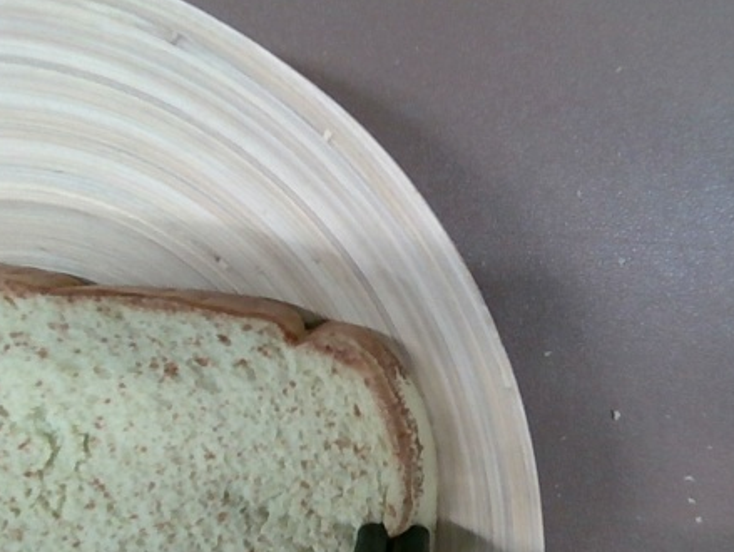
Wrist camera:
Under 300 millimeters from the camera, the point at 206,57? yes
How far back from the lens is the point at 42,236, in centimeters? about 19.2 centimeters
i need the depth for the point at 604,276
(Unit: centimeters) about 17.7 centimeters
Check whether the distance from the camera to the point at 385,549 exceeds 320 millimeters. no
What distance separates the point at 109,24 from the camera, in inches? about 6.3 inches
